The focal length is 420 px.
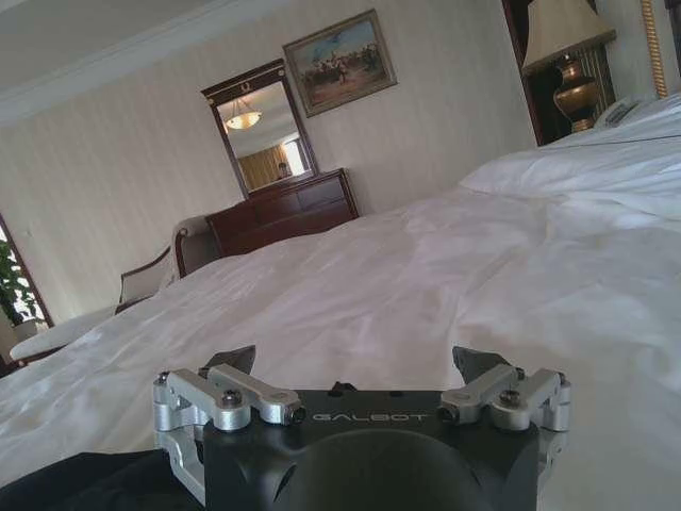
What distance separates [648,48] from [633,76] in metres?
0.175

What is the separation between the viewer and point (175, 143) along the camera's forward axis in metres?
3.686

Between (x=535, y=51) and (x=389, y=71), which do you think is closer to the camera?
(x=535, y=51)

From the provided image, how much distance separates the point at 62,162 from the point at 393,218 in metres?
3.748

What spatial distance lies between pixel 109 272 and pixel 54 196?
0.855 m

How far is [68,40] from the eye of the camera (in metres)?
3.165

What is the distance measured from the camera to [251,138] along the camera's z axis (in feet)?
11.793

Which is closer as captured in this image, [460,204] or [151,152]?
[460,204]

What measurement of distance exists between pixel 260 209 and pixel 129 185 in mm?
1429

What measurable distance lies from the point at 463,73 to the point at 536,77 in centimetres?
55.3

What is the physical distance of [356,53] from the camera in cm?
341.1

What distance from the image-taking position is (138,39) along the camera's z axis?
344.8 centimetres

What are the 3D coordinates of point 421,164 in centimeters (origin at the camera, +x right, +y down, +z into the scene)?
(73.0, -80.3, 354.1)

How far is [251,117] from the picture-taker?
355.7 cm

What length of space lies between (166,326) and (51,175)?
12.727 feet

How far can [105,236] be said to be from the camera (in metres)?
3.911

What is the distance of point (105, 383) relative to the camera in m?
0.552

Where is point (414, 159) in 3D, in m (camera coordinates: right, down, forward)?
(0.666, -0.847, 3.536)

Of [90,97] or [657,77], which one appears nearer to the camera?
[657,77]

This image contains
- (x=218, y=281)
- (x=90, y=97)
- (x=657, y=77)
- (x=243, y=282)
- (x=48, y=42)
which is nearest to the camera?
(x=243, y=282)

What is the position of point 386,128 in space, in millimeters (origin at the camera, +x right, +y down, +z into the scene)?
(429, -1102, 3510)

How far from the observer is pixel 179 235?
121.44 inches

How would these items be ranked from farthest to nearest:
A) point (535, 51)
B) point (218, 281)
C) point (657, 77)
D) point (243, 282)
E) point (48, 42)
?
1. point (48, 42)
2. point (535, 51)
3. point (657, 77)
4. point (218, 281)
5. point (243, 282)
